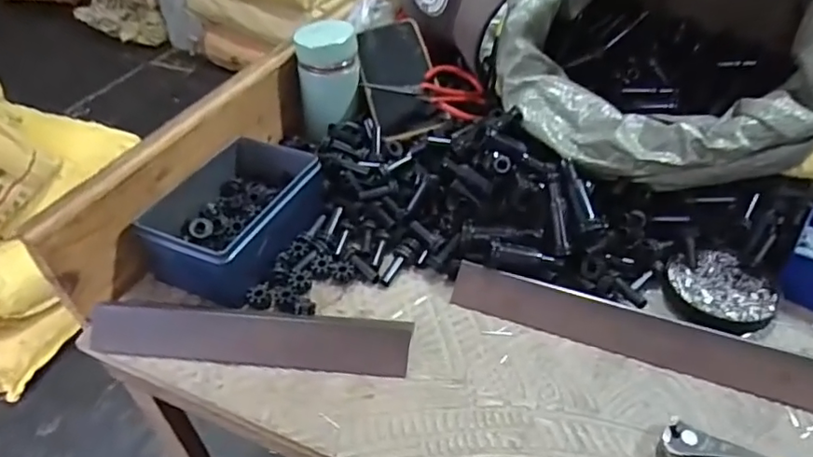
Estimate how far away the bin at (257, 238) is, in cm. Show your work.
Opposite edges: (287, 147), (170, 285)
True span across the line of sight ≈ 16.0 cm
Apparent span = sqrt((287 - 170)^2 + (285 - 147)^2) = 181 px
Focal length ≈ 560 px
Depth = focal length * true span / apparent span = 560 * 16.0 / 181 = 49.5 cm
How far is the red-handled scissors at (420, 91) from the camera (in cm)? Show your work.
Opposite edges: (363, 77), (479, 117)
True span across the line of sight ≈ 12.6 cm
Apparent span = sqrt((479 - 363)^2 + (117 - 77)^2) = 123 px
Depth = focal length * true span / apparent span = 560 * 12.6 / 123 = 57.4 cm
